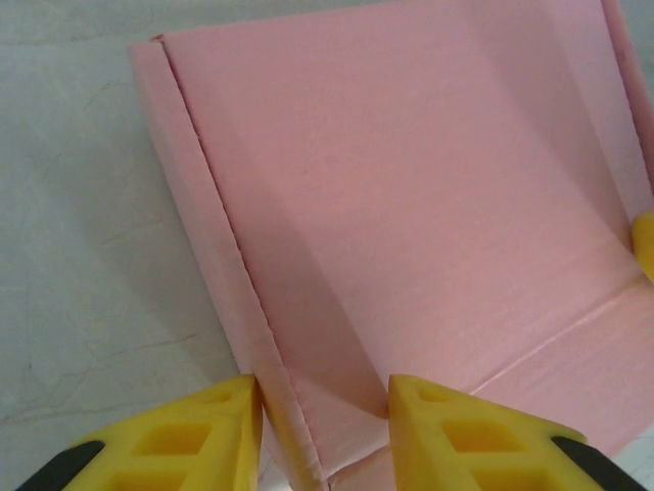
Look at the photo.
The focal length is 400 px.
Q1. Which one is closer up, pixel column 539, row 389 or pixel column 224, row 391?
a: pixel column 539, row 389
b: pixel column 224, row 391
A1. b

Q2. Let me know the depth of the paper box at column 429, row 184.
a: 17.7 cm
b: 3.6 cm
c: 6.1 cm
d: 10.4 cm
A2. d

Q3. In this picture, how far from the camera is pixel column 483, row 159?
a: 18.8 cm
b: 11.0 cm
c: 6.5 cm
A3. b

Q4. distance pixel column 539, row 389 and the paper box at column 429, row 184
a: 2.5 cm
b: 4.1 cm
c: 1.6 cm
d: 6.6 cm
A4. d

